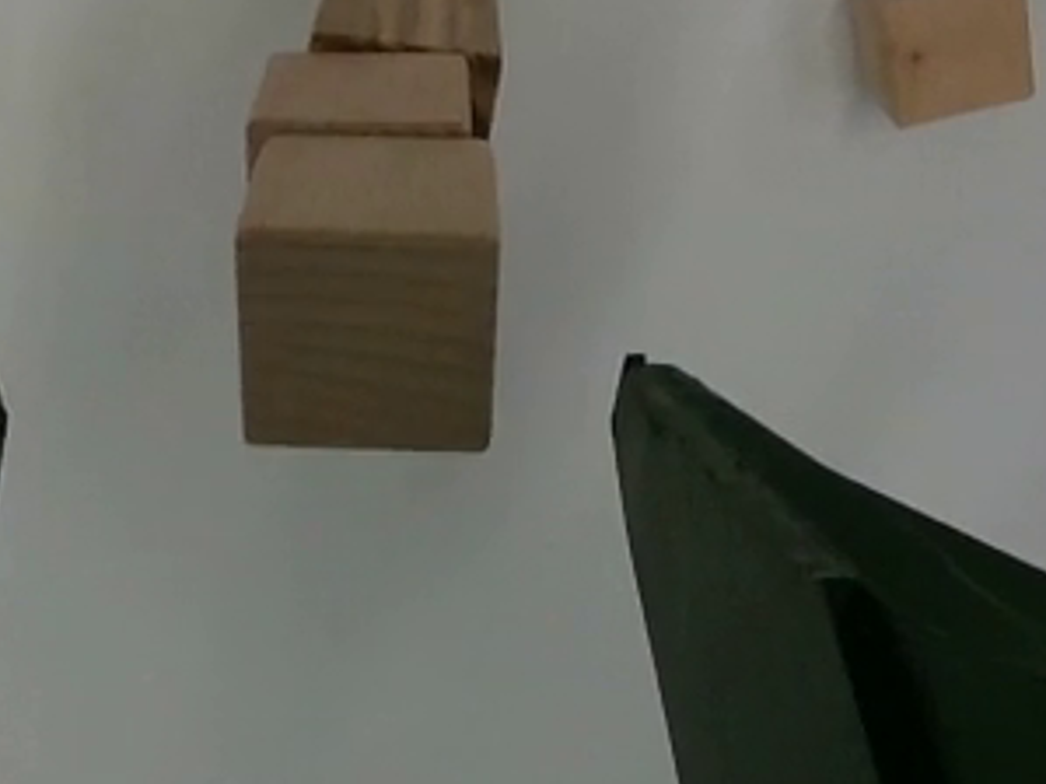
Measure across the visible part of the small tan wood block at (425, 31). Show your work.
True size ≈ 3.0 cm
Endpoints: (319, 5), (498, 50)
Size in the image = √((498 − 319)² + (50 − 5)²) = 185 px
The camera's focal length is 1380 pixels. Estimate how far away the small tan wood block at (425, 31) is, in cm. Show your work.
Depth = focal length × true size / size in the image = 1380 × 3.0 / 185 = 22.4 cm
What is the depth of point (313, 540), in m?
0.40
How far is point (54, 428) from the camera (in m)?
0.38
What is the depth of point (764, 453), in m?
0.11
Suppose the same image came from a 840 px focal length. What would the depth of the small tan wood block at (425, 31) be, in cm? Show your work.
Depth = focal length × true size / size in the image = 840 × 3.0 / 185 = 13.6 cm
